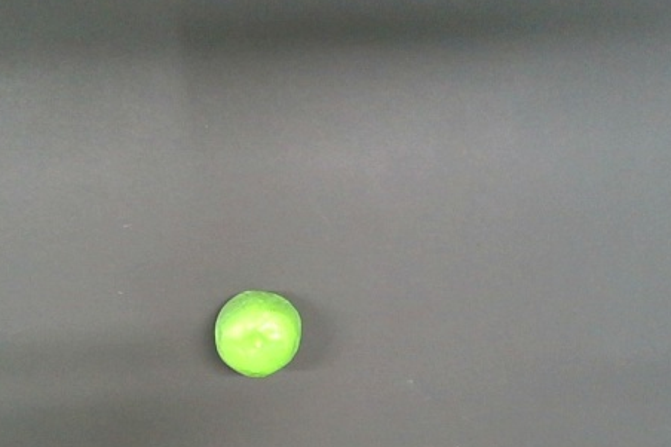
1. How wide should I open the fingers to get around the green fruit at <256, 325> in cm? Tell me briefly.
The breadth of the green fruit at <256, 325> is about 7.3 cm.
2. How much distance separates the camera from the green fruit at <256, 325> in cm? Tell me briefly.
From the viewpoint of this photo, the green fruit at <256, 325> is 47.9 cm away.
